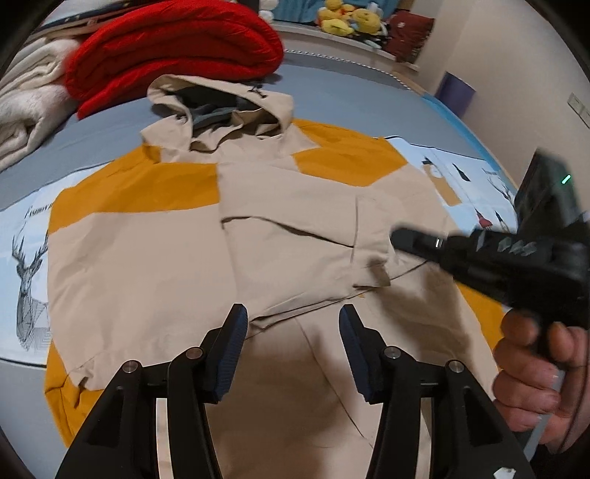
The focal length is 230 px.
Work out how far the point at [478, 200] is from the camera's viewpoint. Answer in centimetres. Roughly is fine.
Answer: 42 cm
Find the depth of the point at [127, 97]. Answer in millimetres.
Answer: 350 mm
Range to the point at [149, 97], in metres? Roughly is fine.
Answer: 0.33 m
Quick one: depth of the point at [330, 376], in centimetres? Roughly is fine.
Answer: 18 cm
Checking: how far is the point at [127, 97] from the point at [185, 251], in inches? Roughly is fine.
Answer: 20 in
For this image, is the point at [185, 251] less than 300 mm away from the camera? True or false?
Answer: True
